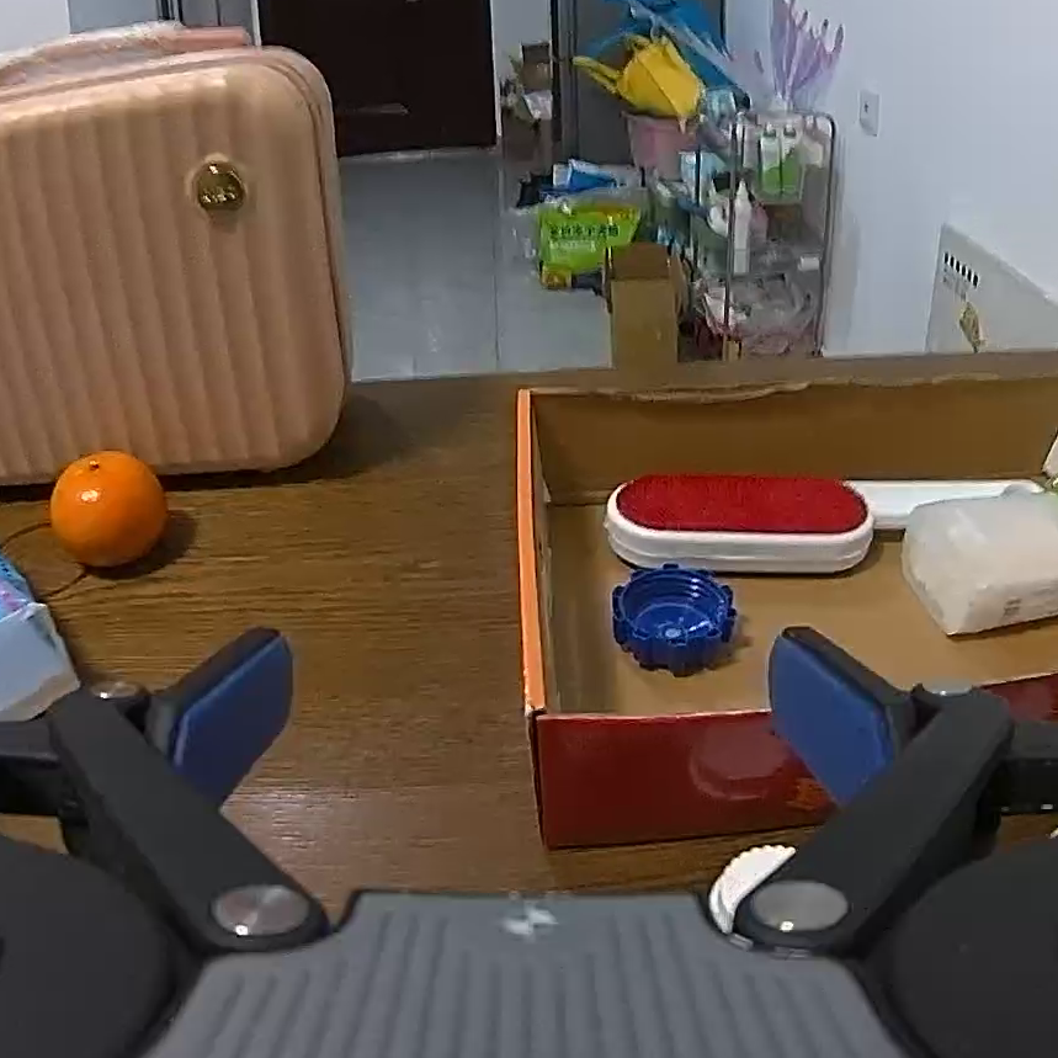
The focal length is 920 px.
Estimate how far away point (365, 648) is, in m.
0.401
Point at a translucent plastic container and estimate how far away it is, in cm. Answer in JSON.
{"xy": [1001, 561], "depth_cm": 37.2}
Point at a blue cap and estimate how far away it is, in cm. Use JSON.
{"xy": [671, 618], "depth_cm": 38.3}
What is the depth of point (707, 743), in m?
0.272
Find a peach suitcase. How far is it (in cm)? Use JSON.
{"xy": [90, 265], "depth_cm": 44.5}
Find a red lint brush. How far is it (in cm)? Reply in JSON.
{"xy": [743, 520], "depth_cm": 42.8}
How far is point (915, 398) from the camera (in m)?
0.470
